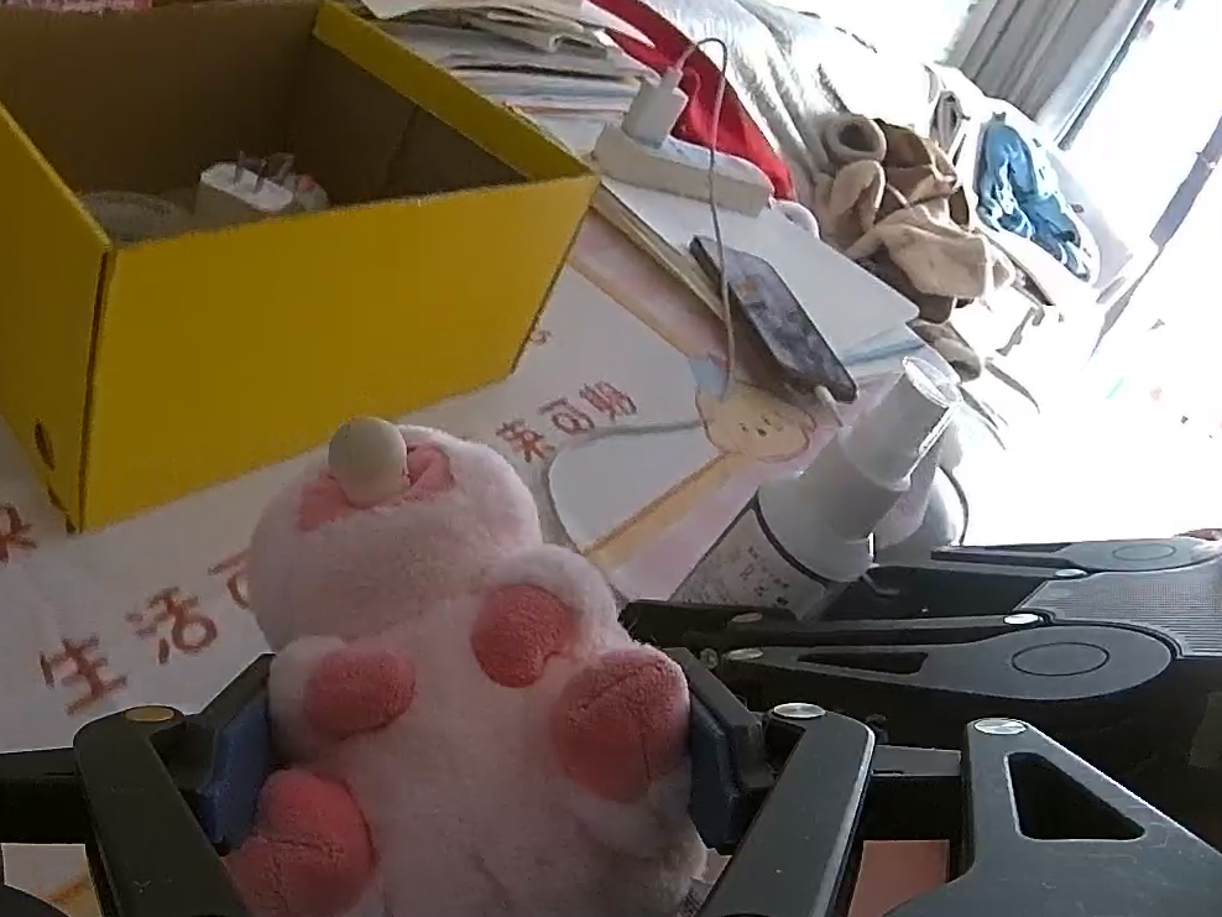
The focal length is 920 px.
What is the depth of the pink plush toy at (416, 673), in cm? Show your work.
Real size ≈ 5.5 cm
Edges: (268, 675), (677, 670)
Apparent size = sqrt((677 - 268)^2 + (675 - 670)^2) = 409 px
Depth = focal length * real size / apparent size = 920 * 5.5 / 409 = 12.4 cm
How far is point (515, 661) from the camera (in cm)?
12.2
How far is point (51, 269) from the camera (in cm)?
26.0
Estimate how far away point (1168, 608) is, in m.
0.141
